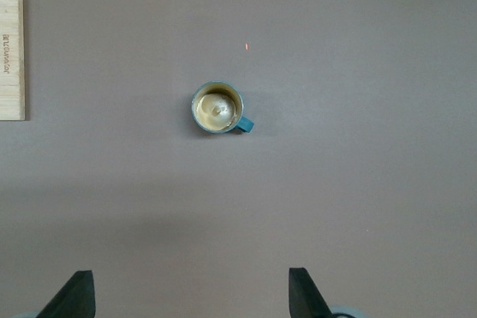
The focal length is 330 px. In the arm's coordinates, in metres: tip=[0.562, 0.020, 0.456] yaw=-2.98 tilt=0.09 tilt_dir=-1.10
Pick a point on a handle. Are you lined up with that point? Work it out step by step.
Handle: pixel (244, 123)
Where the gripper would land: (212, 178)
Gap right in the image ≈ 0.059 m
Gap up in the image ≈ 0.099 m
Image right, in the arm's axes = (cos(yaw), sin(yaw)) = (cos(-2.98), sin(-2.98)) = (-0.987, -0.161)
Image up, in the arm's axes = (-sin(yaw), cos(yaw)) = (0.161, -0.987)
Move = gap right × image right + gap up × image up = 0.059 × (-0.987, -0.161) + 0.099 × (0.161, -0.987) = (-0.042, -0.107) m
New position = tip + move = (0.562, 0.020) + (-0.042, -0.107) = (0.520, -0.087) m
Length of the move = √((-0.042)² + (-0.107)²) = 0.115 m
Lined up (within 0.02 m)? 0.115 ≥ 0.02, so no
